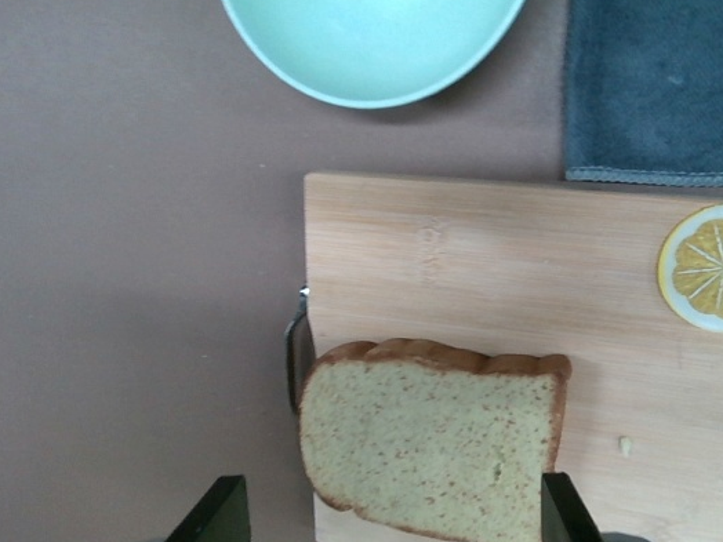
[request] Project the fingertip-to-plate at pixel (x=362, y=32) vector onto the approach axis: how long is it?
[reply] 9.6 centimeters
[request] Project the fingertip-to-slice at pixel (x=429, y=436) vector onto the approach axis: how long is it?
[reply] 11.6 centimeters
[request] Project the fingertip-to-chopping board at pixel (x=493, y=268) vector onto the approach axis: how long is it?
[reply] 10.8 centimeters
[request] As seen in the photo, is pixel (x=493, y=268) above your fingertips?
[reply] yes
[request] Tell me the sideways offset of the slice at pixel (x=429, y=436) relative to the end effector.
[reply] 1.1 centimeters right
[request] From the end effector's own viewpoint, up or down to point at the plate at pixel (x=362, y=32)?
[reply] up
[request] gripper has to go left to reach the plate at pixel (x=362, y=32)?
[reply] yes
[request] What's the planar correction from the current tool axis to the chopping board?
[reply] 4.3 centimeters right, 5.9 centimeters up
